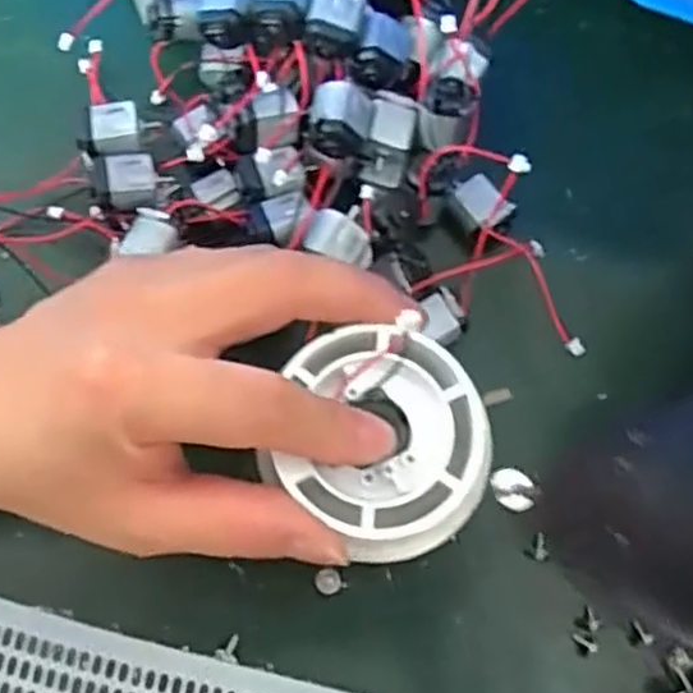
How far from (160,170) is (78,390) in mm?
127

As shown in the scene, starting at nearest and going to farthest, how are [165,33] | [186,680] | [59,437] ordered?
[59,437], [186,680], [165,33]

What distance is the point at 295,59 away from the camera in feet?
0.987

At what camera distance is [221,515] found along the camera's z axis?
208 millimetres

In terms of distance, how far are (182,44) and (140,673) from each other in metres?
0.224

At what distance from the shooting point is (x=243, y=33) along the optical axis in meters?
0.293

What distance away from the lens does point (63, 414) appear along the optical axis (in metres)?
0.192

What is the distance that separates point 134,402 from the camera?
0.187 m

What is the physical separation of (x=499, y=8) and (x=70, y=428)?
0.216m

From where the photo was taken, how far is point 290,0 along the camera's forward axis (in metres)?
0.286

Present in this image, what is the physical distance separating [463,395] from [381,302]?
1.25 inches

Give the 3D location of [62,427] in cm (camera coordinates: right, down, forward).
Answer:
(-6.6, 1.9, 19.3)

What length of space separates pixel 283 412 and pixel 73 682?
145 millimetres

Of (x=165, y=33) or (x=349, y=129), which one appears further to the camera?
(x=165, y=33)

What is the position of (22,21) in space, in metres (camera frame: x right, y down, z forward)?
(-0.135, -0.135, 0.333)

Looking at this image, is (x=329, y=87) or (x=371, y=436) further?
(x=329, y=87)

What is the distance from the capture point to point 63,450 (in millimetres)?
196

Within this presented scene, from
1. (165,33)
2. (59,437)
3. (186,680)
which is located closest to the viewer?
(59,437)

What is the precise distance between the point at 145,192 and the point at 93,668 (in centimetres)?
16.0

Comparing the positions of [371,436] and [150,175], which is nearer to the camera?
[371,436]

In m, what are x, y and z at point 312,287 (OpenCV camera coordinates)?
(-0.009, -0.015, 0.207)

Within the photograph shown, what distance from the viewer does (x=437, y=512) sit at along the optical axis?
211 millimetres

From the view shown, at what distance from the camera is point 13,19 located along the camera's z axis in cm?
33.3
